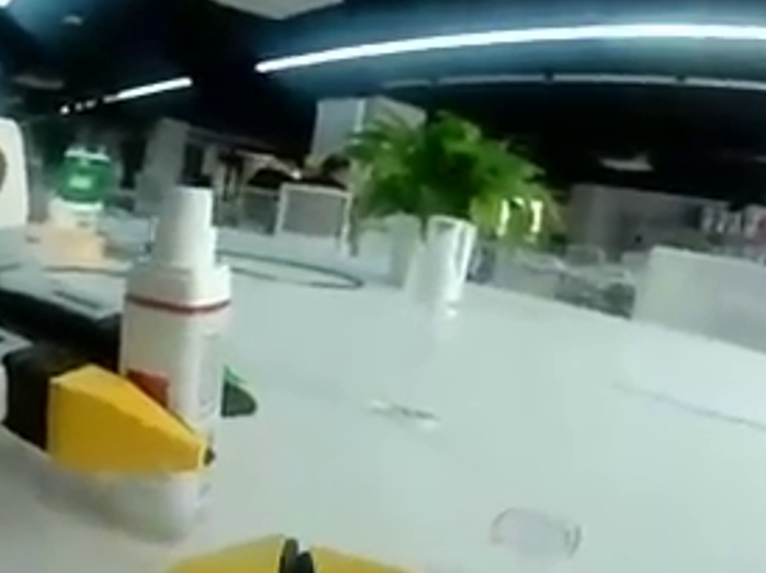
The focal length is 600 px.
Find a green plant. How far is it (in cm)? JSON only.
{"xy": [440, 166], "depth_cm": 92.2}
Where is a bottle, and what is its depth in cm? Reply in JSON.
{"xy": [180, 292], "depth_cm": 17.0}
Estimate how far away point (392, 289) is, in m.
1.020
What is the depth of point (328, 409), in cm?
34.1
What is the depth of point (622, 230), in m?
4.540
